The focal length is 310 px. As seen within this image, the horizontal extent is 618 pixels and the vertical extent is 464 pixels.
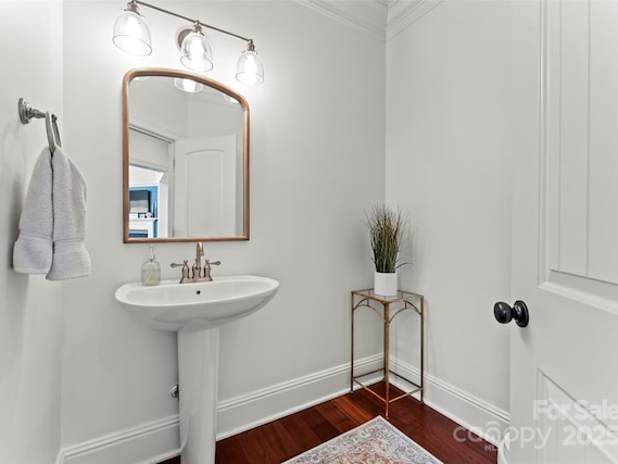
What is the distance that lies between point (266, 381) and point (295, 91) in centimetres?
168

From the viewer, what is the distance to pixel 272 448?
149 cm

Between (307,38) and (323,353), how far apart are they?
1.94 meters

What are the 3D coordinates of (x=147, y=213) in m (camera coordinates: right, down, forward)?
(-0.75, -0.09, 1.39)

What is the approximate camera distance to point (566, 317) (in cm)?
59

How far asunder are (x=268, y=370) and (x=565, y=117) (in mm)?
1653

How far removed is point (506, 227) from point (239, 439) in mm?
1696

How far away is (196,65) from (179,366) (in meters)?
1.40

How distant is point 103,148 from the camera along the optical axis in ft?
4.21

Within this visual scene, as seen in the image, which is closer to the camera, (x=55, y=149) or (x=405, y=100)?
(x=55, y=149)

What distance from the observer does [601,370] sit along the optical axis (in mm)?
500

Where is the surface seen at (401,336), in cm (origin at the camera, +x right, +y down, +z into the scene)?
(61, 70, 207)

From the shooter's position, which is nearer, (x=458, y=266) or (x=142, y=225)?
(x=142, y=225)

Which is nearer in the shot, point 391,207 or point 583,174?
point 583,174

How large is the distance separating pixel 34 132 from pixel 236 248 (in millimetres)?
927

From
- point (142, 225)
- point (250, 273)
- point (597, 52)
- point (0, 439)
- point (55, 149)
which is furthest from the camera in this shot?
point (250, 273)

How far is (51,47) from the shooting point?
1056 millimetres

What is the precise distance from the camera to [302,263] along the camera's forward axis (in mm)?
1836

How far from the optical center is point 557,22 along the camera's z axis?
2.09 ft

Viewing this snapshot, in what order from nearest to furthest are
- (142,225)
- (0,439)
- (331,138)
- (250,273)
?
1. (0,439)
2. (142,225)
3. (250,273)
4. (331,138)

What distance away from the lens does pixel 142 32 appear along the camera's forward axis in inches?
48.1

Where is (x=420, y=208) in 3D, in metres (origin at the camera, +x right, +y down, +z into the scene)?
(0.70, -0.15, 1.95)

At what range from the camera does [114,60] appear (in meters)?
1.30
